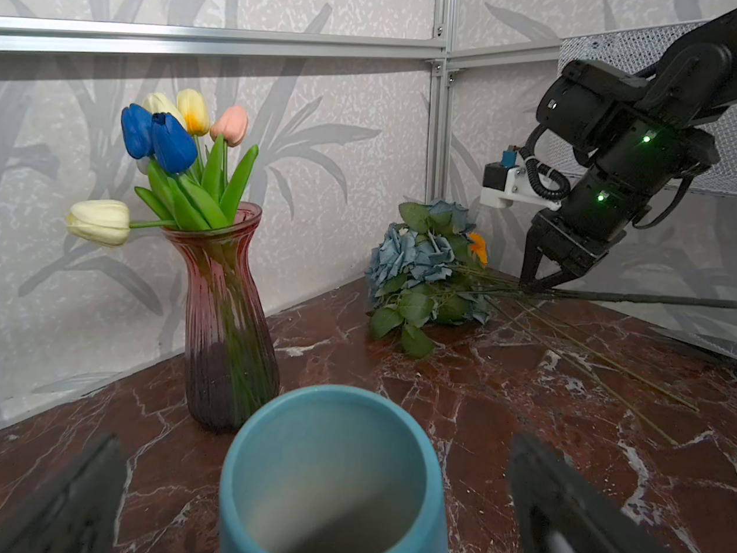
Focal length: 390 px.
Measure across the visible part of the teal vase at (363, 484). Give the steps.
Physical span ≈ 6.7 cm
Opposite edges: (220, 484), (442, 484)
Apparent span = 442 − 220 = 222 px
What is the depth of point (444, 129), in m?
0.84
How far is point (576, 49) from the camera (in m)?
0.58
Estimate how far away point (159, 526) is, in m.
0.33
